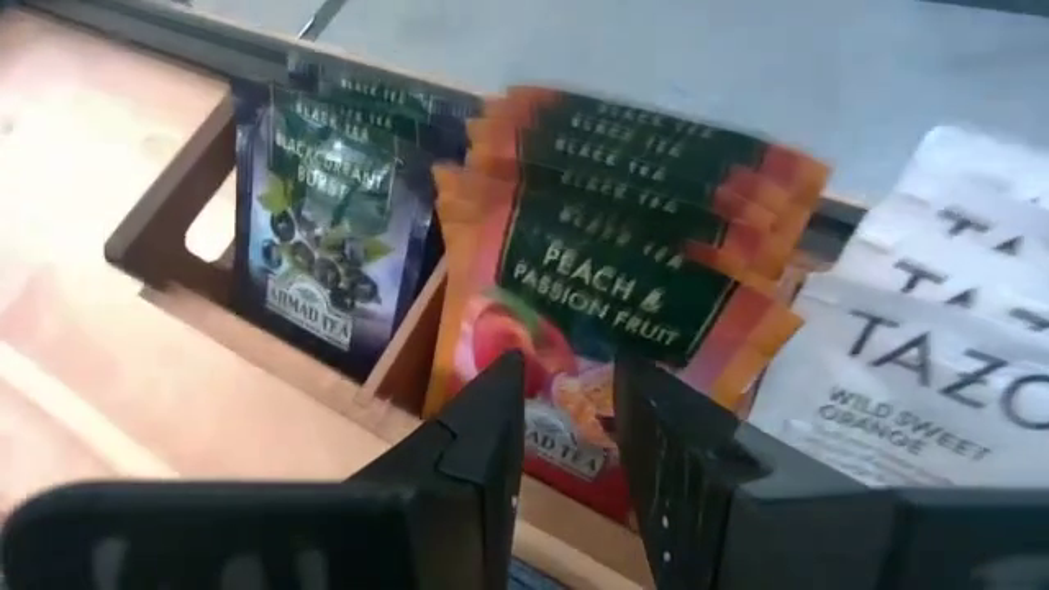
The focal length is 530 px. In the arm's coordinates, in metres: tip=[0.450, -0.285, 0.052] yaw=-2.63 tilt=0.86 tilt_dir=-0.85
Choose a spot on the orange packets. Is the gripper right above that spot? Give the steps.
Orange packets: pixel (631, 295)
Spot straight below the gripper: (579, 392)
Gap right in the picture ≈ 0.012 m
Gap up in the picture ≈ 0.015 m
Picture right, in the arm's axes = (cos(yaw), sin(yaw)) = (cos(-2.63), sin(-2.63)) = (-0.872, -0.490)
Picture up, in the arm's axes = (-sin(yaw), cos(yaw)) = (0.490, -0.872)
Move = gap right · picture right + gap up · picture up = 0.012 · (-0.872, -0.490) + 0.015 · (0.490, -0.872) = (-0.003, -0.019) m
Target = tip + move = (0.450, -0.285) + (-0.003, -0.019) = (0.447, -0.304) m
Length of the move = √((-0.003)² + (-0.019)²) = 0.019 m
Lined up (within 0.02 m)? 0.019 < 0.02, so yes
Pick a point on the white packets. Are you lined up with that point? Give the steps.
White packets: pixel (926, 351)
Spot straight below the gripper: (579, 392)
Gap right in the picture ≈ 0.060 m
Gap up in the picture ≈ -0.001 m
Picture right, in the arm's axes = (cos(yaw), sin(yaw)) = (cos(-2.63), sin(-2.63)) = (-0.872, -0.490)
Picture up, in the arm's axes = (-sin(yaw), cos(yaw)) = (0.490, -0.872)
Move = gap right · picture right + gap up · picture up = 0.060 · (-0.872, -0.490) + (-0.001) · (0.490, -0.872) = (-0.053, -0.029) m
Target = tip + move = (0.450, -0.285) + (-0.053, -0.029) = (0.397, -0.314) m
Length of the move = √((-0.053)² + (-0.029)²) = 0.060 m
Lined up (within 0.02 m)? 0.060 ≥ 0.02, so no
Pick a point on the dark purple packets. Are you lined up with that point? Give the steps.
Dark purple packets: pixel (330, 222)
Spot straight below the gripper: (579, 392)
Gap right in the picture ≈ -0.069 m
Gap up in the picture ≈ 0.054 m
Picture right, in the arm's axes = (cos(yaw), sin(yaw)) = (cos(-2.63), sin(-2.63)) = (-0.872, -0.490)
Picture up, in the arm's axes = (-sin(yaw), cos(yaw)) = (0.490, -0.872)
Move = gap right · picture right + gap up · picture up = -0.069 · (-0.872, -0.490) + 0.054 · (0.490, -0.872) = (0.087, -0.013) m
Target = tip + move = (0.450, -0.285) + (0.087, -0.013) = (0.537, -0.298) m
Length of the move = √(0.087² + (-0.013)²) = 0.088 m
Lined up (within 0.02 m)? 0.088 ≥ 0.02, so no
